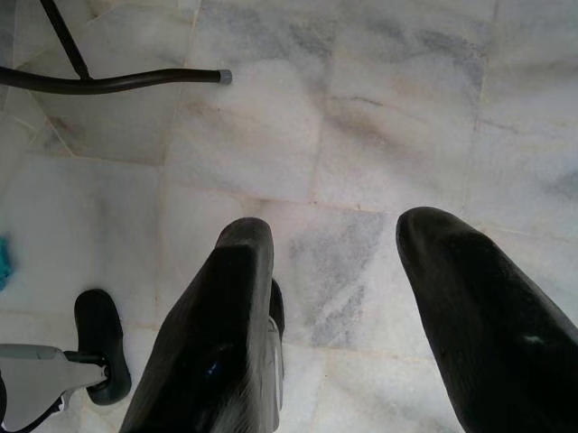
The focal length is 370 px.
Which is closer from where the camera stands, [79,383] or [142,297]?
[79,383]

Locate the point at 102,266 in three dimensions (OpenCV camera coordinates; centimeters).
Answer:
(-34.3, 9.3, 64.9)

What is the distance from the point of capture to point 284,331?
648 mm

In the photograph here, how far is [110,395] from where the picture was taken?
0.613 meters

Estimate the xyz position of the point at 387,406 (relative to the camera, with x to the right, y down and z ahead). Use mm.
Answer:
(160, 333, 639)

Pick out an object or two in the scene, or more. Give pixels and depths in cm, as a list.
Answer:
- grey floor tiles [361, 135]: 67.9 cm

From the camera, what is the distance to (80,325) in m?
0.623

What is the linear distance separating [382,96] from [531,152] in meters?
0.294

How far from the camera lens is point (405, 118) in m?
0.684

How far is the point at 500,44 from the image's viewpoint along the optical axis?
0.699 metres

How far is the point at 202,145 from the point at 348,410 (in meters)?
0.535

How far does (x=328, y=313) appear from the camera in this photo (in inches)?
25.56

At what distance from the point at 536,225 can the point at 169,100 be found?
710 mm

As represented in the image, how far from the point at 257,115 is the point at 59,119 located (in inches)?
14.44

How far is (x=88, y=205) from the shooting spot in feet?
2.160

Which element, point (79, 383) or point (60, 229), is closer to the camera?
point (79, 383)

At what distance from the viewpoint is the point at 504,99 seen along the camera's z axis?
69.1 centimetres
